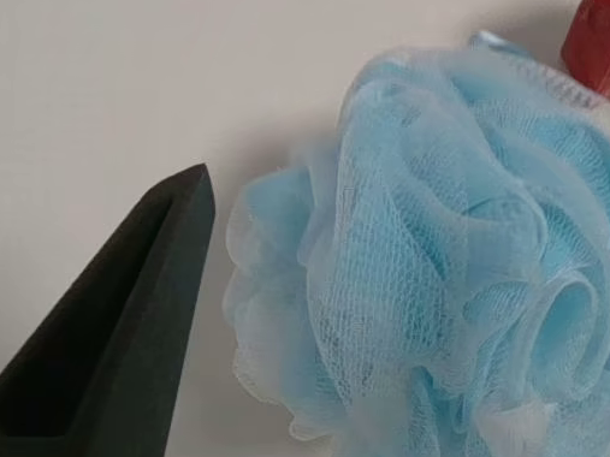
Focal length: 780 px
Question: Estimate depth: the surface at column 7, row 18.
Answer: 42.0 cm

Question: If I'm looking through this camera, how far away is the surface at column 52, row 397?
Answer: 8.6 cm

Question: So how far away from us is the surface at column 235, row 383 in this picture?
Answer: 34.9 cm

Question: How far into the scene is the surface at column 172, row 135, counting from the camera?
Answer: 38.8 cm

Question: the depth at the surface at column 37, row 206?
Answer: 38.7 cm

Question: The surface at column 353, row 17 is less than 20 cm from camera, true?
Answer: Nope

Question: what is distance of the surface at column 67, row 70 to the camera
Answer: 40.6 cm

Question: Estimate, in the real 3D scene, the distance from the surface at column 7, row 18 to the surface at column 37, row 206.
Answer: 10.7 cm

